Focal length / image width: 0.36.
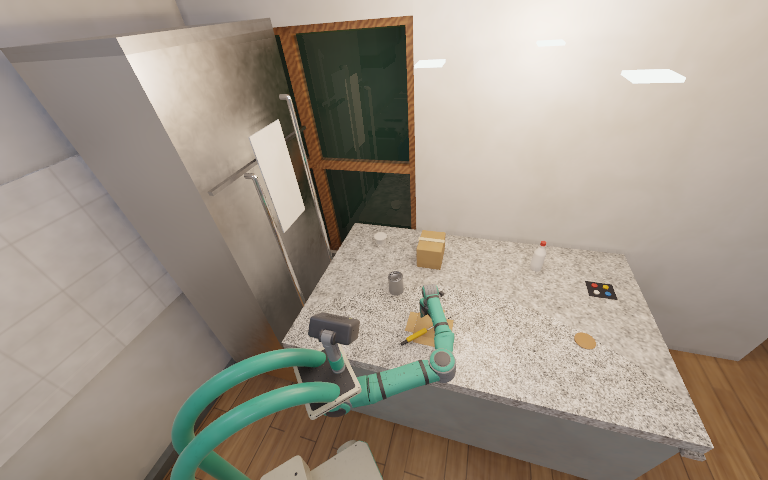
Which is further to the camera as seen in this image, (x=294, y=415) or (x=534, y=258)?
(x=294, y=415)

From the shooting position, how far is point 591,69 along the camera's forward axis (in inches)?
58.64

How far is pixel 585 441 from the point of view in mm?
1545

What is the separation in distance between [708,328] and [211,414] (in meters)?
3.852

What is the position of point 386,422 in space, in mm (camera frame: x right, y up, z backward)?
(18, -1348, -2204)

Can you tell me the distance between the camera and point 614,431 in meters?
1.411

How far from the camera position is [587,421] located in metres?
1.332

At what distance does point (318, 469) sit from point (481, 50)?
8.484ft

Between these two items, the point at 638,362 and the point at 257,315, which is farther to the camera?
the point at 257,315

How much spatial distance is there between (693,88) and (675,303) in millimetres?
1549

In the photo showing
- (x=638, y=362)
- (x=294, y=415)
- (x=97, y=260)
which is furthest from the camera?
(x=294, y=415)

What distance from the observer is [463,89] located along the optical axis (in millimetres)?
1706

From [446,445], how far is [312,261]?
5.389 feet

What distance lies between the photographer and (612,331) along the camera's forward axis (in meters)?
1.616

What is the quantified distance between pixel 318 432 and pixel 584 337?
6.186ft

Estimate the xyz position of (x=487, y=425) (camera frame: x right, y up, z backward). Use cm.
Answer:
(60.8, -108.9, -175.3)

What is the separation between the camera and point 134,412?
75.32 inches

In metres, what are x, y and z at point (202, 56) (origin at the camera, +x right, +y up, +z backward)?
(-0.780, 0.789, -1.283)

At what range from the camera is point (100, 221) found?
159.9cm

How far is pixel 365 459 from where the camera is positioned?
1852 millimetres

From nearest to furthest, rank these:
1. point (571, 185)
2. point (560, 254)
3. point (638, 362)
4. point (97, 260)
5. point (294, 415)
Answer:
point (638, 362) → point (97, 260) → point (571, 185) → point (560, 254) → point (294, 415)

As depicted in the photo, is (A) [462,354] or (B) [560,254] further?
(B) [560,254]

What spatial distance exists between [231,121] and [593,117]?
189.1cm
